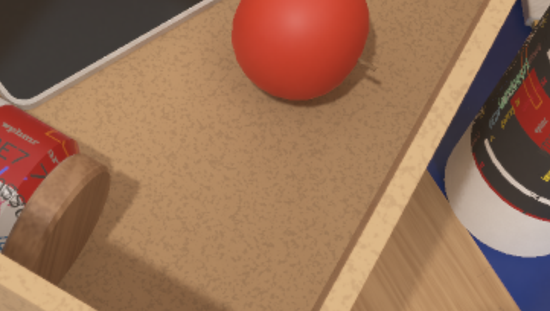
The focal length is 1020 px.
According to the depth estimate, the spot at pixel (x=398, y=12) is 57.8 centimetres from the camera.
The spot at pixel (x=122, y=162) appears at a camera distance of 50.2 centimetres.
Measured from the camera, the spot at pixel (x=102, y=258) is 47.6 centimetres away.
